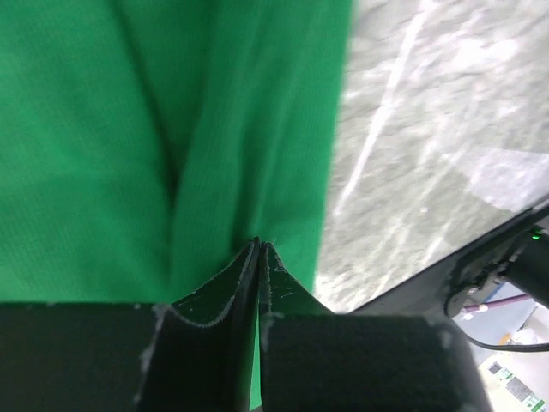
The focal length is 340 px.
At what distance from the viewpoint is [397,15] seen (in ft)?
0.44

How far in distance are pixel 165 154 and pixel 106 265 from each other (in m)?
0.05

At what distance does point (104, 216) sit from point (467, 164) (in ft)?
0.73

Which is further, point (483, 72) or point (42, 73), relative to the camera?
point (483, 72)

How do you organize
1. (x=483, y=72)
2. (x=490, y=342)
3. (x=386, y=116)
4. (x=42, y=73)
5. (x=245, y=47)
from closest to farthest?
(x=42, y=73), (x=245, y=47), (x=386, y=116), (x=483, y=72), (x=490, y=342)

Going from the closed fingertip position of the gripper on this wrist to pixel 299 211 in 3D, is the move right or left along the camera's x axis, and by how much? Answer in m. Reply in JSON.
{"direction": "right", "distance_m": 0.018}

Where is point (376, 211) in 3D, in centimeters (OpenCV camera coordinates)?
(6.2, 0.2, 20.1)

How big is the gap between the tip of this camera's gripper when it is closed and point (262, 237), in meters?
0.007

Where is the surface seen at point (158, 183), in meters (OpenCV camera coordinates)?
(-0.041, -0.009, 0.120)

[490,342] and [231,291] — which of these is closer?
[231,291]

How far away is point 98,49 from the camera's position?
0.296 ft

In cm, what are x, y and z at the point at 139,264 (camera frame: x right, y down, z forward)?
(-5.3, 2.3, 13.4)

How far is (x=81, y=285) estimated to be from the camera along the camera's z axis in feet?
0.42

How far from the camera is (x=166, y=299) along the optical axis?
145 millimetres

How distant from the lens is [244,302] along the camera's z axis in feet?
0.27

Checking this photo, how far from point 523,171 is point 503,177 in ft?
0.10

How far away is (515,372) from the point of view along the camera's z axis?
0.67 meters

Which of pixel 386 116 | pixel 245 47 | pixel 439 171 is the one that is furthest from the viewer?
pixel 439 171

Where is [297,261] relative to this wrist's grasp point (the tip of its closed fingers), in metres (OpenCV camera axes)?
(0.018, 0.010, 0.027)

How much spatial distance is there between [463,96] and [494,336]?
60.2cm

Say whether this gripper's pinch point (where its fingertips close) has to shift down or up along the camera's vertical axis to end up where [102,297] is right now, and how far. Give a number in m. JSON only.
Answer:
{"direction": "down", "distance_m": 0.018}

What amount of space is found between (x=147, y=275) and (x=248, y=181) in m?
0.06

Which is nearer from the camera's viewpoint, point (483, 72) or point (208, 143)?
point (208, 143)

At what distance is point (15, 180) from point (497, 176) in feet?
0.99

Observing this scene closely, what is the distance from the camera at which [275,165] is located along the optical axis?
138 mm

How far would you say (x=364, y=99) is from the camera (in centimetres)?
15.0

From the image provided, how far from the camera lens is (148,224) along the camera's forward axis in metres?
0.13
